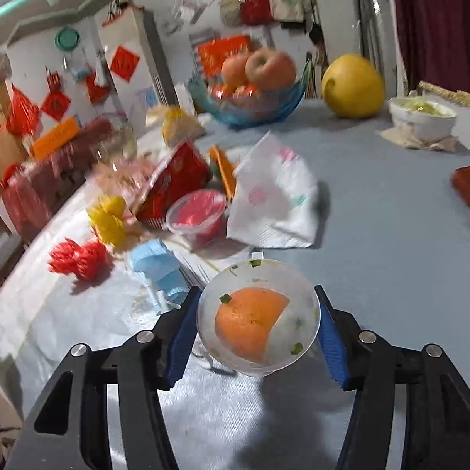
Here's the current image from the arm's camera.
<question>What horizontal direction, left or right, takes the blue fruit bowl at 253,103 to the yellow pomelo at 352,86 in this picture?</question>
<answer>Right</answer>
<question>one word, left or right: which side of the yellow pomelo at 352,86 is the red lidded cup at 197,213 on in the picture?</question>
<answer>Left</answer>
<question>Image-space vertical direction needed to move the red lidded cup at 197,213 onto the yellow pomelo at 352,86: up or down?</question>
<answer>Up</answer>
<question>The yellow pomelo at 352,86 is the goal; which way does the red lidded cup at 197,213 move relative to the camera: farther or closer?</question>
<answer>Farther</answer>
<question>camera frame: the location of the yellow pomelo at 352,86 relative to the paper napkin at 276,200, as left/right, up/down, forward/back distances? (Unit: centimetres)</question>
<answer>15 cm right; 23 cm up; 14 cm forward</answer>
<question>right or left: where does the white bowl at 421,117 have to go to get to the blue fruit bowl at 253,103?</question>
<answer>Left</answer>
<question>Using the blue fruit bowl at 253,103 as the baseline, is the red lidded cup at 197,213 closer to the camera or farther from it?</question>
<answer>Closer</answer>
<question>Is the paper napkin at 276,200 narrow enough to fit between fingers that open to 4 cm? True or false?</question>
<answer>False</answer>
